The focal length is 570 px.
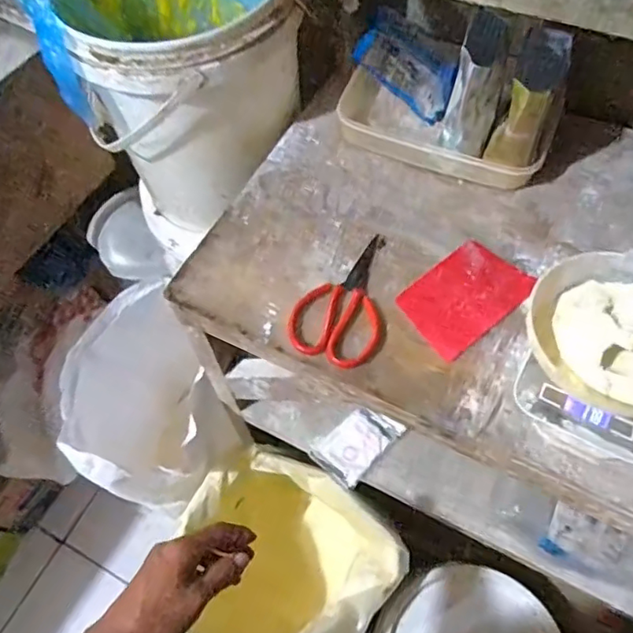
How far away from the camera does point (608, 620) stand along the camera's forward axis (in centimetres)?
92.8

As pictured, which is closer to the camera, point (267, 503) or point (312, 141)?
point (312, 141)

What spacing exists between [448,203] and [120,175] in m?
1.00

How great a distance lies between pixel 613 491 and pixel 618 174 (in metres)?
0.41

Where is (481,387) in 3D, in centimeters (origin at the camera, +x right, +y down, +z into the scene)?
(17.2, 7.4, 60.0)

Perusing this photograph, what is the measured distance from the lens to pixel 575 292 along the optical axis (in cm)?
60.6

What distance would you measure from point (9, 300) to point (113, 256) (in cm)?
50.5

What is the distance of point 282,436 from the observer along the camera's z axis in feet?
3.05

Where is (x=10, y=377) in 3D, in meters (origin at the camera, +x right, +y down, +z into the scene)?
(-0.645, 0.129, 1.211)

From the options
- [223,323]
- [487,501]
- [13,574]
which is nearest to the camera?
[223,323]

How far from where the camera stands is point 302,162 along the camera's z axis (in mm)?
772

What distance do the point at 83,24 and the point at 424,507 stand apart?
0.84 meters

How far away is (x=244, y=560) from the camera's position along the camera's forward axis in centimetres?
55.2

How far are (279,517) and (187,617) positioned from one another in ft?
2.33

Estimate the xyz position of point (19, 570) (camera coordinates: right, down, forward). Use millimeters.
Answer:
(-724, 619, 1400)

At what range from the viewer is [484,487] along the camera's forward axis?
0.89 m

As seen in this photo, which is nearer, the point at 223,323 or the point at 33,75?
the point at 223,323

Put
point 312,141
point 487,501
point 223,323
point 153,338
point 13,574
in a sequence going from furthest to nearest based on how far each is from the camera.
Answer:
point 13,574 → point 153,338 → point 487,501 → point 312,141 → point 223,323

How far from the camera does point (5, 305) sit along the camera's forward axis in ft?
3.63

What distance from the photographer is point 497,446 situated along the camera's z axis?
22.50 inches

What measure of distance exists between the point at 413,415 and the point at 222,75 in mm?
441

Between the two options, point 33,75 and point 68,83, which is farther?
point 33,75

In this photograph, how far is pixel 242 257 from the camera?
2.289ft
